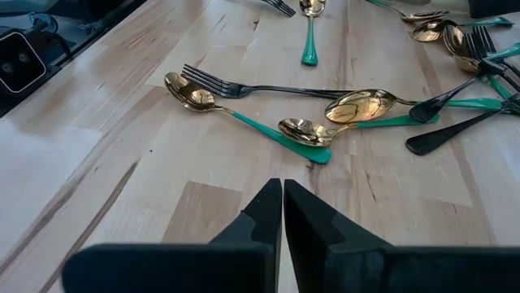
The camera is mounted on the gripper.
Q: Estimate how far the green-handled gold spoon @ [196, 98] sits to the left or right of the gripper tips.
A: Laterally, the green-handled gold spoon @ [196, 98] lies away from the gripper tips by 7.1 centimeters to the left.
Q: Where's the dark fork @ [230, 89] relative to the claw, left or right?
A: The side of the gripper that the dark fork @ [230, 89] is on is the left.
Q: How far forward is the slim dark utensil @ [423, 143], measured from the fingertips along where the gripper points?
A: In the pointing direction, the distance still to close between the jaws and the slim dark utensil @ [423, 143] is 12.9 centimeters.
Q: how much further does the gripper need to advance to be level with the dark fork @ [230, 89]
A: The approach depth from the fingertips to the dark fork @ [230, 89] is about 18.0 centimeters.
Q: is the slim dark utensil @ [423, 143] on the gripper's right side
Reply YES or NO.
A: YES
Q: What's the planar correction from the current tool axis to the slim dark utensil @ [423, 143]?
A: In the gripper's frame, pointing the fingers straight at the slim dark utensil @ [423, 143] calls for a shift of 13.9 centimeters to the right and 2.7 centimeters down.
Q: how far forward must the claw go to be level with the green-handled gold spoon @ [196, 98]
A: The green-handled gold spoon @ [196, 98] lies ahead of the gripper tips, along the gripper axis, by 15.6 centimeters.
